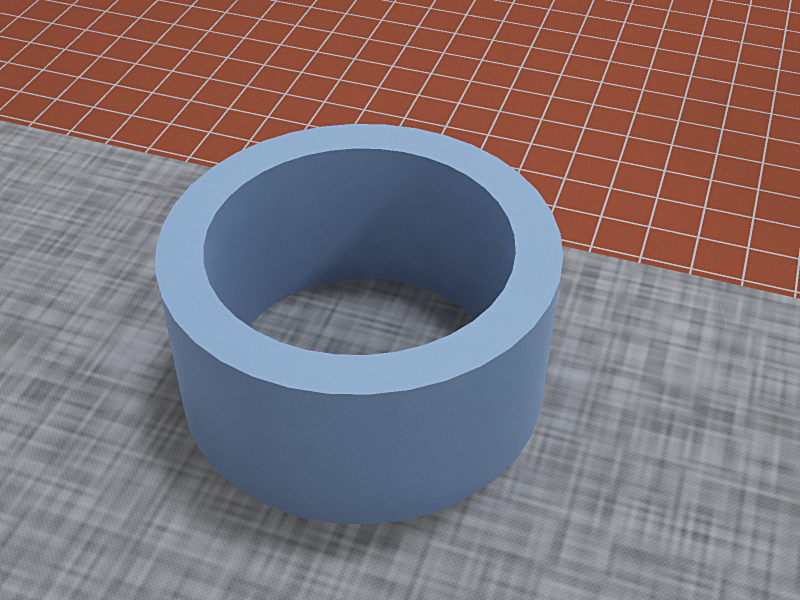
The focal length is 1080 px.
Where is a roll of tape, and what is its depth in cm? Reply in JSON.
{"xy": [373, 406], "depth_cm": 23.1}
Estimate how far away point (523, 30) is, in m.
1.60
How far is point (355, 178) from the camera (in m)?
0.30
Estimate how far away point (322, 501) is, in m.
0.26
